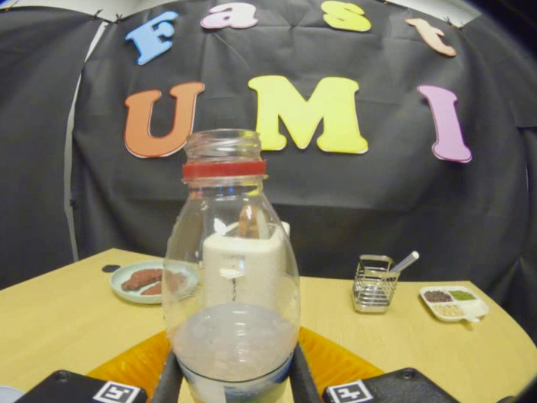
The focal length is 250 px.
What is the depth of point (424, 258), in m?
0.560
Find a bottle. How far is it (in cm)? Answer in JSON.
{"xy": [232, 303], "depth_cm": 9.0}
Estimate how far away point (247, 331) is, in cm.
9.1
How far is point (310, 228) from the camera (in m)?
0.655
